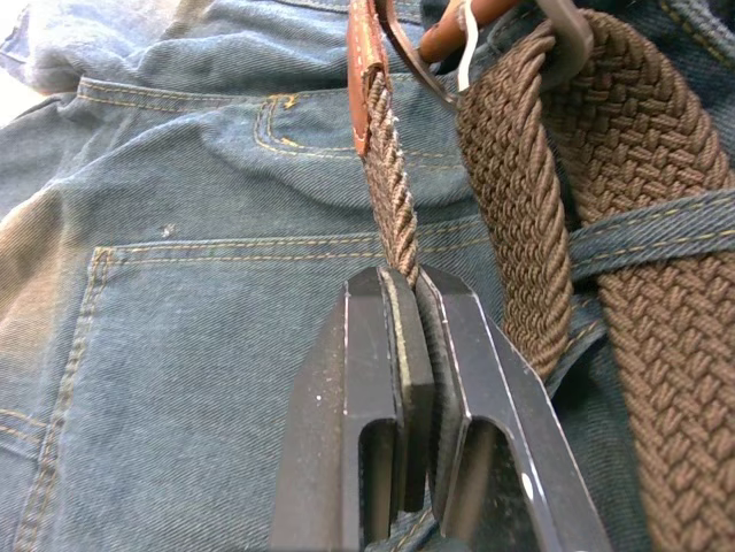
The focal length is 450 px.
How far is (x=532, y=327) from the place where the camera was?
3.97 inches

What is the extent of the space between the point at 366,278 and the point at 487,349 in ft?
0.08

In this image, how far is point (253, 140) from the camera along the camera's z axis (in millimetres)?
192

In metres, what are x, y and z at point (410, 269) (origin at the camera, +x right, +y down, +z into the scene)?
(0.009, -0.001, 0.088)

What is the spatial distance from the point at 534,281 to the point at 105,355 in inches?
6.65

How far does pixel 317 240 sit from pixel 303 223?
0.01m

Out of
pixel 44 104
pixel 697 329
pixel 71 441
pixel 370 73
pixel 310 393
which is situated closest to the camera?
pixel 310 393

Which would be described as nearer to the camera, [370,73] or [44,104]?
[370,73]

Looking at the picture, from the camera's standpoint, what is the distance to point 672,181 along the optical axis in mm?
96

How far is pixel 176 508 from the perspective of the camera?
0.14 meters

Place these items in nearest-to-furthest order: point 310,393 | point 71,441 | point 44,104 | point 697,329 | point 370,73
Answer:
point 310,393, point 697,329, point 370,73, point 71,441, point 44,104

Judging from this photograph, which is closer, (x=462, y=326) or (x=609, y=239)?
(x=462, y=326)

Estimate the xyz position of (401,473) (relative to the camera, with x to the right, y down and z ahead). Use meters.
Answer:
(0.005, 0.029, 0.064)

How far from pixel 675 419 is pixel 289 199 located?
0.466 feet

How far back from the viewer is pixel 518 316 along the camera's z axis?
0.11 meters

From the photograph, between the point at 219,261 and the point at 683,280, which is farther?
the point at 219,261

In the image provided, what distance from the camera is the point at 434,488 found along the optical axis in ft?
0.22

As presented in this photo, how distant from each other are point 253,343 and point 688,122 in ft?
0.47

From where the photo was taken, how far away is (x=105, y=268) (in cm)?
20.2

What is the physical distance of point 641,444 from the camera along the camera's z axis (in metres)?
0.08

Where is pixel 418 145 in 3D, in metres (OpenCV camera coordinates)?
(0.018, -0.045, 0.159)

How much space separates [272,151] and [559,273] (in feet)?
0.43

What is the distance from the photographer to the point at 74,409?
0.17m
